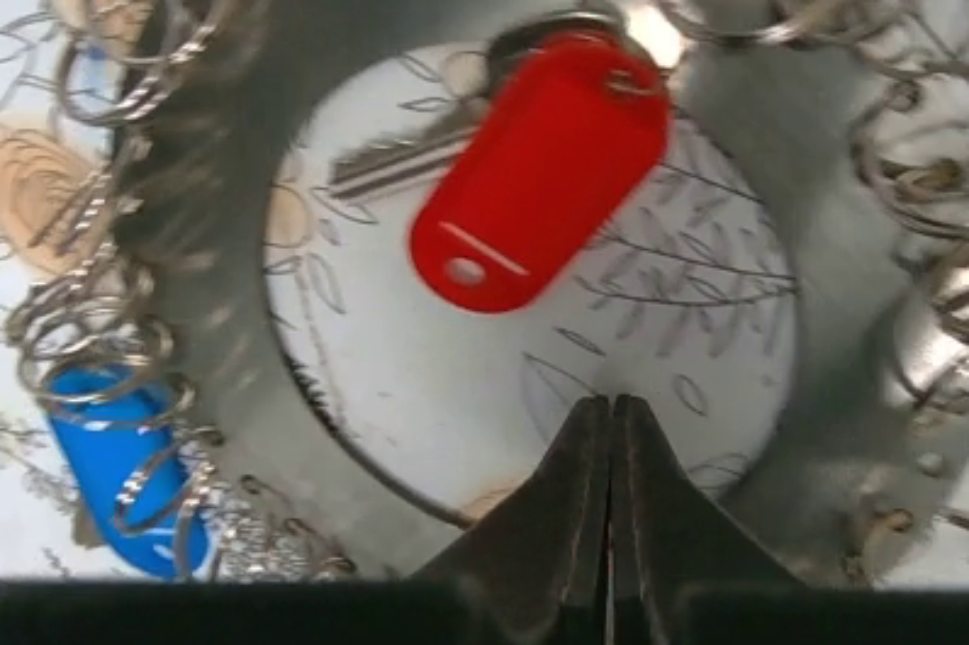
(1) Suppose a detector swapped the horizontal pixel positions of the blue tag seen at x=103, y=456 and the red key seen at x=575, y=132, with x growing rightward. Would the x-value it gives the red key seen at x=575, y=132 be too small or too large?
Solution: too small
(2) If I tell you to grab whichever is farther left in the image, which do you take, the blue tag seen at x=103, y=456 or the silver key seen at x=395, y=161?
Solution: the blue tag
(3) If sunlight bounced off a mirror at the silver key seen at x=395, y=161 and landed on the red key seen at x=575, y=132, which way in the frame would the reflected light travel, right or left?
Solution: right
